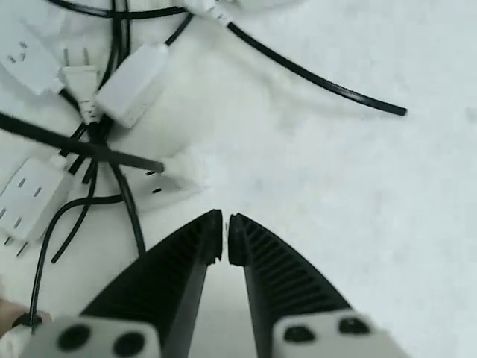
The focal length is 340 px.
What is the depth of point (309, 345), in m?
0.072
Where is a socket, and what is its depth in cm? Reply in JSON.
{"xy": [30, 195], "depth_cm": 21.1}
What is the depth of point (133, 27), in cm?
23.3
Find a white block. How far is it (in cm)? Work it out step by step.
Location: (135, 83)
Opposite edges: (110, 117), (167, 45)
Apparent size = sqrt((167 - 110)^2 + (117 - 45)^2) = 92 px
Actual size ≈ 5.9 cm
Depth = focal length * actual size / apparent size = 340 * 5.9 / 92 = 21.8 cm
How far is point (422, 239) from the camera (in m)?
0.208
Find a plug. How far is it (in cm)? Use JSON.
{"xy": [78, 78], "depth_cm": 22.6}
